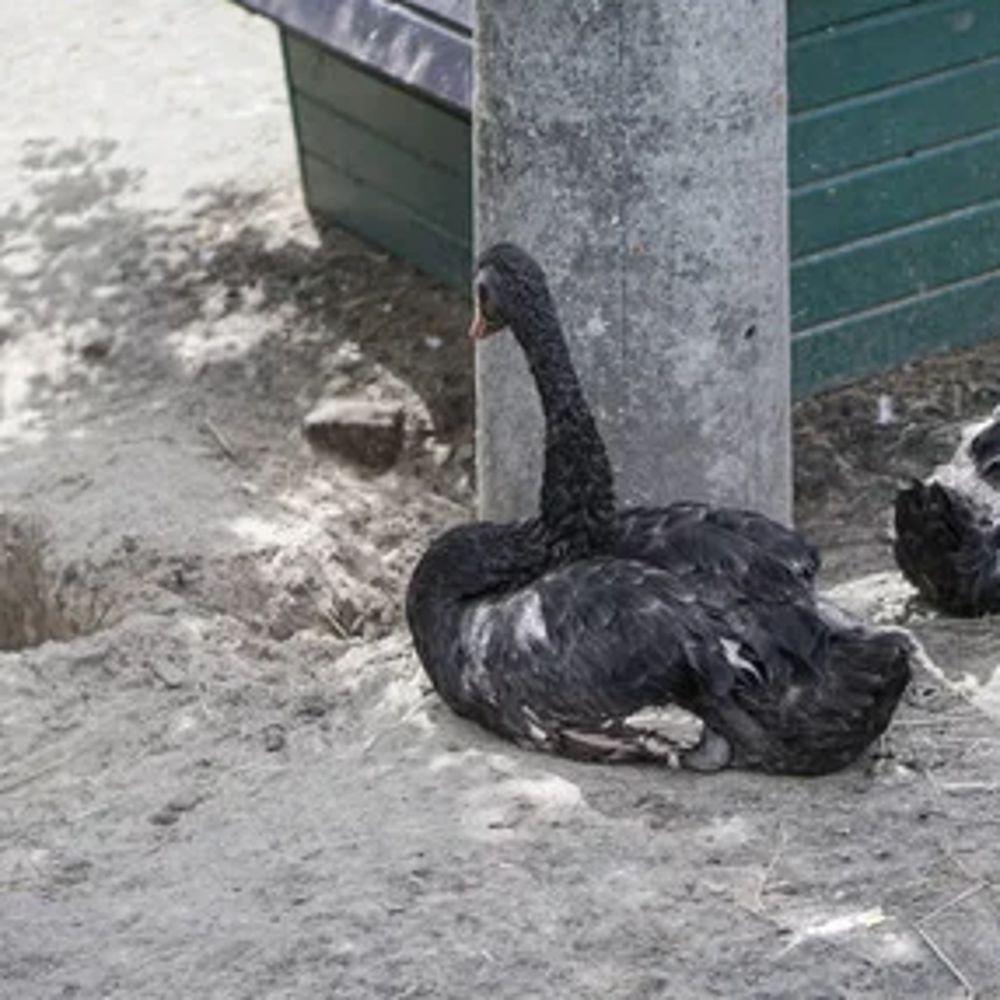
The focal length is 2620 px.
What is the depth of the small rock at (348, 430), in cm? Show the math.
Edges: (302, 433), (406, 433)
Actual size: about 30.0 cm
Size in the image = 406 - 302 = 104 px
Distance = focal length * actual size / size in the image = 2620 * 30.0 / 104 = 755.8 cm
